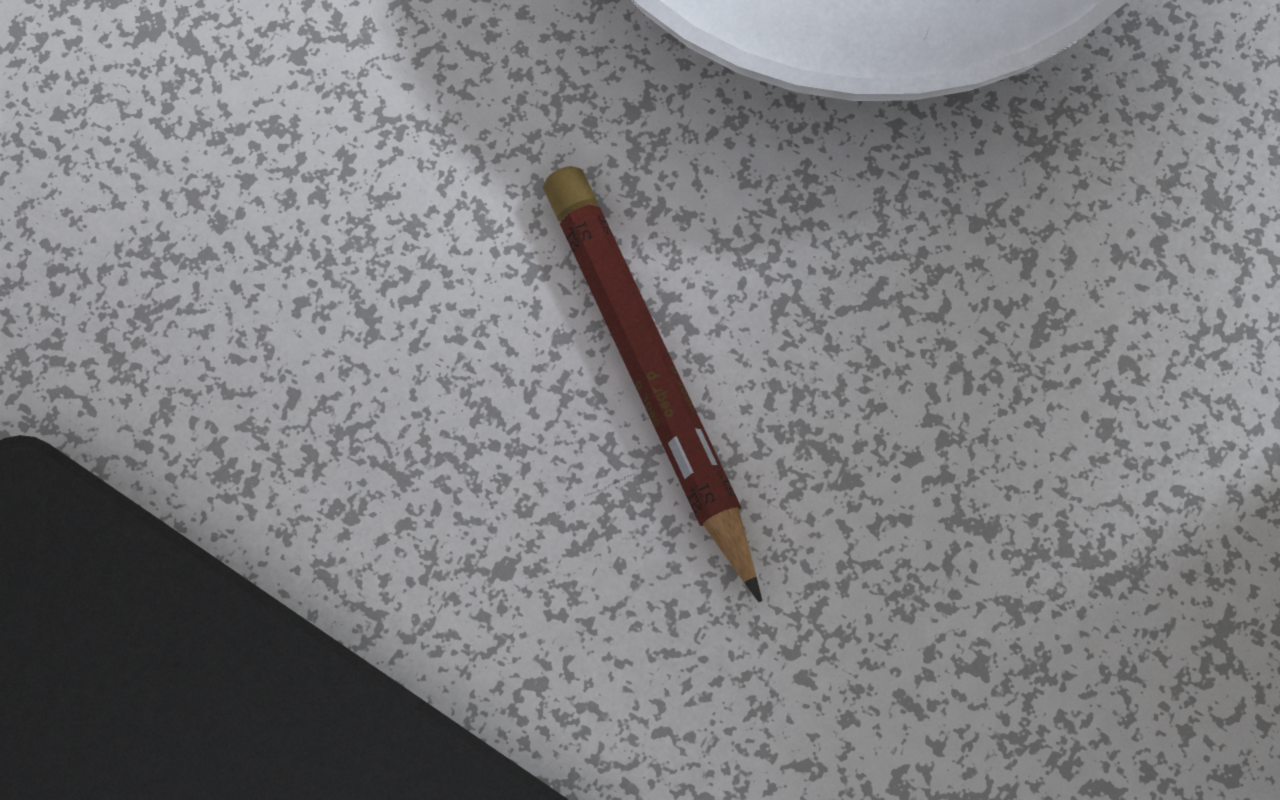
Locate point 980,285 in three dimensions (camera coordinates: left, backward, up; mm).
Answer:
(-61, -401, 20)

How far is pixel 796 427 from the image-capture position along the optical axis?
39.4 cm

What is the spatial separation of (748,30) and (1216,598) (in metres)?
0.130

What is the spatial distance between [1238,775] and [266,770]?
161 mm

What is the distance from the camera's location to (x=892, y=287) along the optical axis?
401 mm

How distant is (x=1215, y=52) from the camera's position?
415mm

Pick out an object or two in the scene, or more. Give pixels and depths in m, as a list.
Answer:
- pencil [651,367]: 0.389 m

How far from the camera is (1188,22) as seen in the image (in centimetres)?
41.6

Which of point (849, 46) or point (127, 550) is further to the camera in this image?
point (849, 46)

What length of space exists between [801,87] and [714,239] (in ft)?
0.120

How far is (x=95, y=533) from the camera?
37.6cm

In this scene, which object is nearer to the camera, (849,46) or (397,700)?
(397,700)

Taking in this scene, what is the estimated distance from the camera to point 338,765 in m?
0.365

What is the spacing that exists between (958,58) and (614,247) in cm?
7.0

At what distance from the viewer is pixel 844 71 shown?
1.307 feet

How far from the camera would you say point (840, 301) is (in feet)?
1.314

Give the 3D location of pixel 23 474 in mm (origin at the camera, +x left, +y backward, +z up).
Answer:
(104, -379, -13)

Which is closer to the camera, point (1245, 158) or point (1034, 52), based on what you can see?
point (1034, 52)
